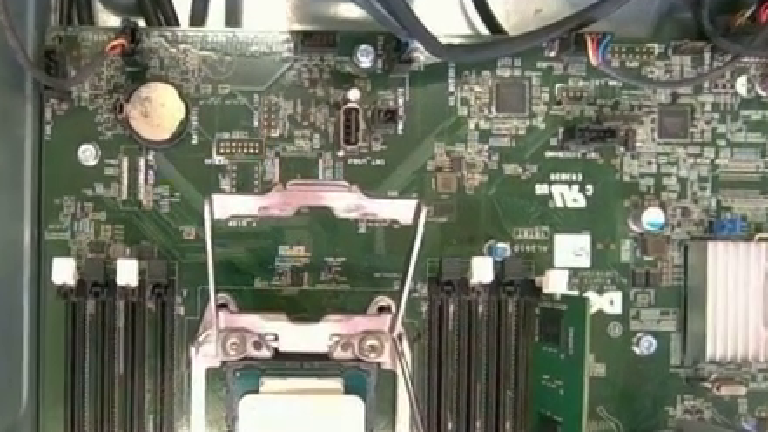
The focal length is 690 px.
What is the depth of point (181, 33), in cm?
23.9
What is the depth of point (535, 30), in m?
0.234
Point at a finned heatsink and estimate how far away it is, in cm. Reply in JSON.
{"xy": [760, 293], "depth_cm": 23.2}
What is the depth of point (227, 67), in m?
0.239
